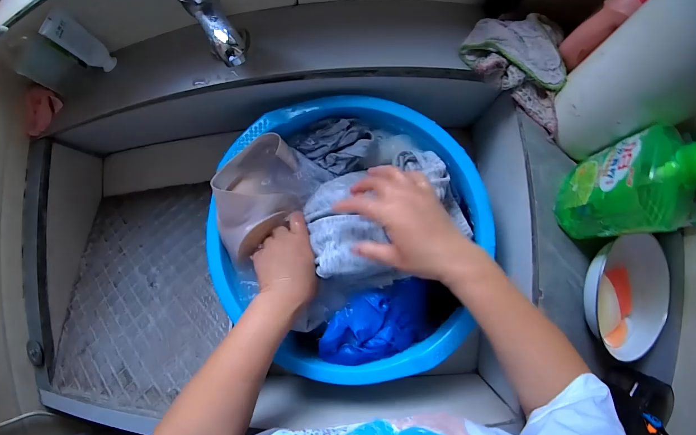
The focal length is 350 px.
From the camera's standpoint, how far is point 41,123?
40.4cm

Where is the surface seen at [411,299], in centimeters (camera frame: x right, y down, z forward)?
(8.2, 10.1, 42.3)

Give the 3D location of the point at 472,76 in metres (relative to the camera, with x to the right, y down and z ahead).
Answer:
(0.169, -0.188, 0.408)

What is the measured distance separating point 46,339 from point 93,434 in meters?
0.261

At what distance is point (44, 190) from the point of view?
0.411 metres

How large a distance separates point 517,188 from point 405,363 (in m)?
0.274

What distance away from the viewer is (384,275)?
17.17 inches

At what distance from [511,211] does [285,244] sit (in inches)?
12.63

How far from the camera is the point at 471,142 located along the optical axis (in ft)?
1.972

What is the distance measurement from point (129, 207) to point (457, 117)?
2.070 feet

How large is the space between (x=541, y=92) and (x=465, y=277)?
277mm

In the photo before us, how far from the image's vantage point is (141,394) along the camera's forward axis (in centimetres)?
37.3

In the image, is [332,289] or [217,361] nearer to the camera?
[217,361]

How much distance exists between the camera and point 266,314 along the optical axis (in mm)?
348

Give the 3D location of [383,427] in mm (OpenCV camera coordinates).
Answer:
(40, 192, 277)

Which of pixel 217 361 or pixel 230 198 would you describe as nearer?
pixel 217 361

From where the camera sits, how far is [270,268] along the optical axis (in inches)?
16.17

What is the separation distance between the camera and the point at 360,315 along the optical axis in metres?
0.420

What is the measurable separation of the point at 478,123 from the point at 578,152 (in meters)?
0.223

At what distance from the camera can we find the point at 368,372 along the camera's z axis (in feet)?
1.327
